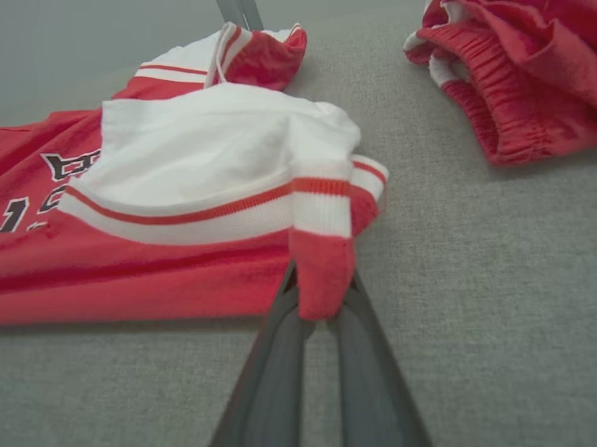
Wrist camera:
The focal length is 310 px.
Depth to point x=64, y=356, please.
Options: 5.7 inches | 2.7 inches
5.7 inches
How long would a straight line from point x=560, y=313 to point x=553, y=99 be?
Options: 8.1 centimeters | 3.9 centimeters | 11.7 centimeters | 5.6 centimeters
8.1 centimeters
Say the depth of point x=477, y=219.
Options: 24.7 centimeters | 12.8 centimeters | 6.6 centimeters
12.8 centimeters
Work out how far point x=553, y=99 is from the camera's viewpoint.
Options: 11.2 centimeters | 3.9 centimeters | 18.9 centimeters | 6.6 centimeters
11.2 centimeters
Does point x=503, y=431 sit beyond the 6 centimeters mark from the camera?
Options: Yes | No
Yes
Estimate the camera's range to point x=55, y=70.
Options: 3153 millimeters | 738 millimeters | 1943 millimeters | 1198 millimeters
738 millimeters
